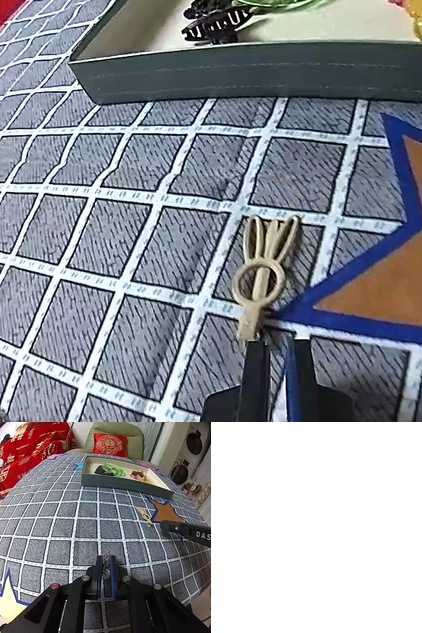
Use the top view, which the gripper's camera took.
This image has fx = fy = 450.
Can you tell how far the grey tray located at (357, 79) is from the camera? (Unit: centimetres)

18.9 centimetres.

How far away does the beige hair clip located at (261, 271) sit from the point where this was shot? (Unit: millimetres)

164 millimetres.

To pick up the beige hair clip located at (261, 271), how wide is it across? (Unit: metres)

0.020 metres.

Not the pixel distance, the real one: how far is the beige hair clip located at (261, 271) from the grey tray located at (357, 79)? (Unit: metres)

0.097 metres.

